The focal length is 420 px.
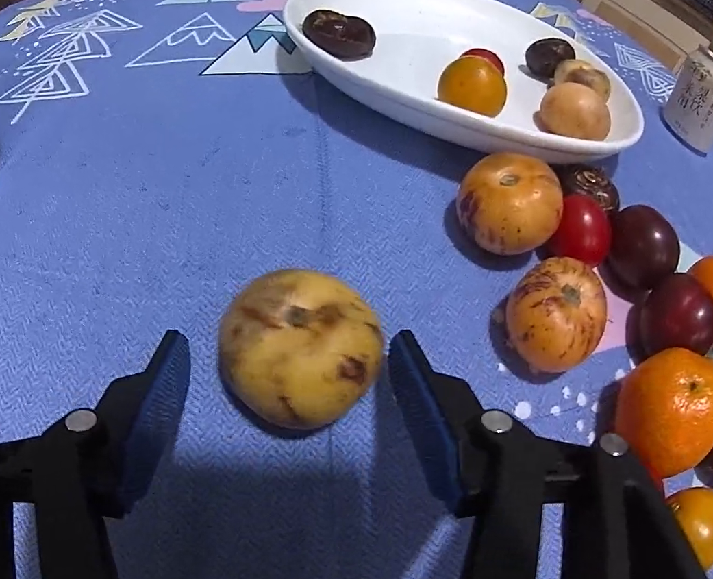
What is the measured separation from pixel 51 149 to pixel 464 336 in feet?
0.73

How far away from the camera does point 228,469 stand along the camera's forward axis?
0.11 m

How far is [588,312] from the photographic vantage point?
0.424 ft

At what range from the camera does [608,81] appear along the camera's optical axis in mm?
234

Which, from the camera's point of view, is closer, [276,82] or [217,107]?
[217,107]

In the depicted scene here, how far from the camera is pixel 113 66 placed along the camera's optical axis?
0.737 feet

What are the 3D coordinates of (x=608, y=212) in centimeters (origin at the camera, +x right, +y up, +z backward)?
(12.3, 3.2, -17.5)

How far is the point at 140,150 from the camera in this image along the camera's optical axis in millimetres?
180

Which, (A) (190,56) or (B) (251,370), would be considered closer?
(B) (251,370)

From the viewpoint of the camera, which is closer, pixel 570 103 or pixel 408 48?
pixel 570 103

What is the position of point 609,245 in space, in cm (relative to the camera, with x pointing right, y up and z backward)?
(11.5, 1.5, -16.5)

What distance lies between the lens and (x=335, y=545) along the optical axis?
4.15 inches

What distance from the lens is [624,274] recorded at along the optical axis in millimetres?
165

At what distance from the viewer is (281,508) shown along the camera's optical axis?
109 mm

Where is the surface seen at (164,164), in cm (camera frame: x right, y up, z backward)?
(-8.9, 5.8, -17.7)

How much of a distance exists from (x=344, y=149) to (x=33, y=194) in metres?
0.16

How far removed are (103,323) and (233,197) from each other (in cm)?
7.7

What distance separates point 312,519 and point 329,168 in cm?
14.7

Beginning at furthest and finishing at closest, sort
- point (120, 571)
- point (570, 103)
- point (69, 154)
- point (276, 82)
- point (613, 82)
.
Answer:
1. point (613, 82)
2. point (276, 82)
3. point (570, 103)
4. point (69, 154)
5. point (120, 571)

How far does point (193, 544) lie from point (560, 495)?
9.4cm

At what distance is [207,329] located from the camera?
13.7 cm

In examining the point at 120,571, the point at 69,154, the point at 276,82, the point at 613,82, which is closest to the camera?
the point at 120,571

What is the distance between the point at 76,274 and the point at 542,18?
53.9cm
